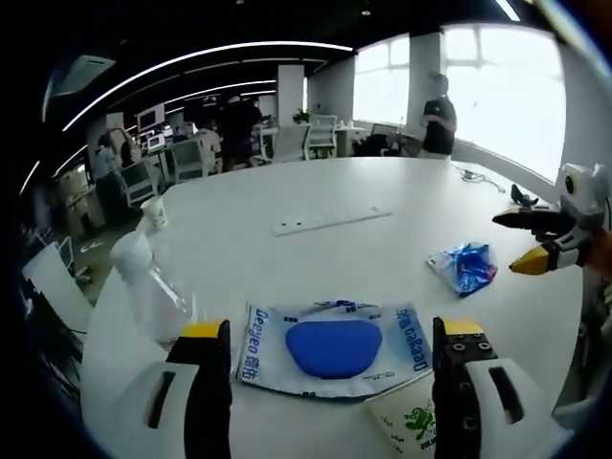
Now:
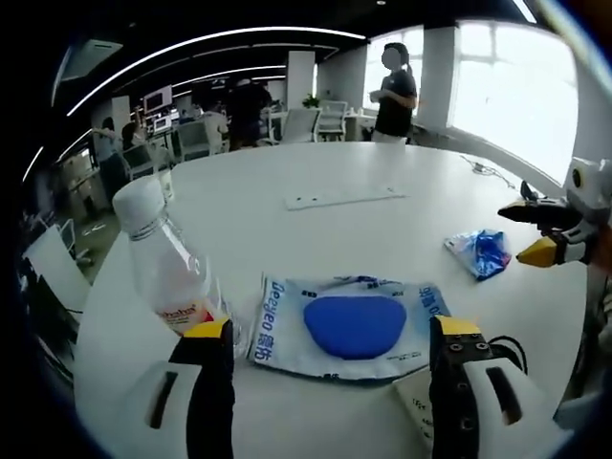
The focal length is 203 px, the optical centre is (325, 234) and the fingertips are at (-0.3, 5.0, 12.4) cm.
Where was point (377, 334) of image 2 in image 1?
[353, 355]
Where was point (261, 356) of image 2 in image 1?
[248, 375]
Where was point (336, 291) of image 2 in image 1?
[316, 316]
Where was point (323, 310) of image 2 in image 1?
[304, 334]
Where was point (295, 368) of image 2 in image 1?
[277, 387]
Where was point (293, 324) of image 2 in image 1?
[276, 348]
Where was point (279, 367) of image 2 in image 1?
[264, 386]
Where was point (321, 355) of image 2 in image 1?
[301, 375]
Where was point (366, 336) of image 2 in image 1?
[343, 357]
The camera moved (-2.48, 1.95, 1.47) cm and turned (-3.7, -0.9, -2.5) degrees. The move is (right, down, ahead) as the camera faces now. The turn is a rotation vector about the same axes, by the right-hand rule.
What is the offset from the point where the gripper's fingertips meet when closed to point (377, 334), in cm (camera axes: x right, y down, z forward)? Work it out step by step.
Match in image 1: (353, 355)
Lens distortion: too large to triangulate
Estimated depth ≈ 18.1 cm
Right of the camera ≈ 5.2 cm
Down from the camera ≈ 10.0 cm
Offset = (right, down, depth) − fingertips = (5.2, 10.0, 18.1) − (-0.3, 5.0, 12.4) = (5.5, 5.0, 5.7) cm
Between the fingers? no
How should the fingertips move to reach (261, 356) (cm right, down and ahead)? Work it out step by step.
Match in image 1: (248, 375)
Lens distortion: too large to triangulate
Estimated depth ≈ 16.0 cm
Right of the camera ≈ -6.0 cm
Down from the camera ≈ 11.5 cm
Offset = (right, down, depth) − fingertips = (-6.0, 11.5, 16.0) − (-0.3, 5.0, 12.4) = (-5.7, 6.5, 3.6) cm
Between the fingers? no
